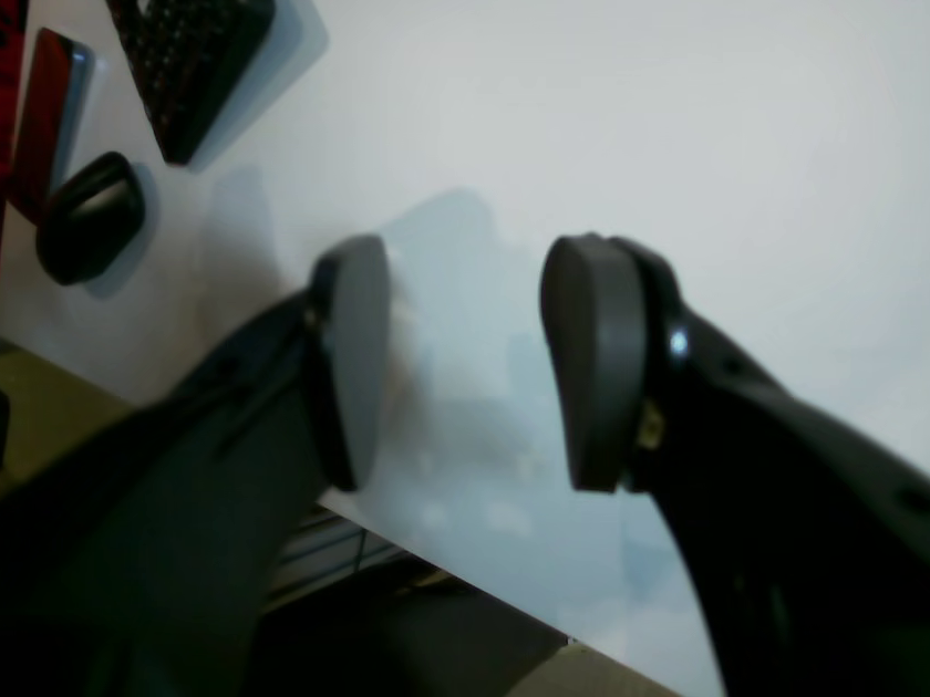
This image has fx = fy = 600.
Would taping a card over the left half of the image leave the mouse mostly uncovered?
no
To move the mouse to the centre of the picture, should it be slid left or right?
right
